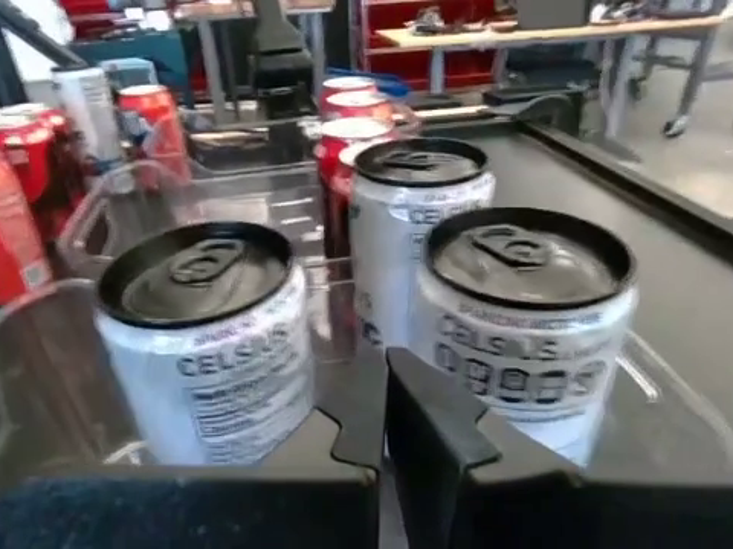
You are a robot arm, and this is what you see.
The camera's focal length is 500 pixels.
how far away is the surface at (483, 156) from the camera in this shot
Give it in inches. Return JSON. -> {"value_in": 7.9}
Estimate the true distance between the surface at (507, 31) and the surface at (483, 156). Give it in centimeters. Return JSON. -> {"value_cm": 327.8}
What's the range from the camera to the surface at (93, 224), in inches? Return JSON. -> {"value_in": 12.7}
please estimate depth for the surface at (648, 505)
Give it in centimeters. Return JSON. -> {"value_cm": 3.6}
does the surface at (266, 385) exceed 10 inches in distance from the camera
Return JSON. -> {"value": false}
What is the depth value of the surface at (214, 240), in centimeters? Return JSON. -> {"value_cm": 14.6}
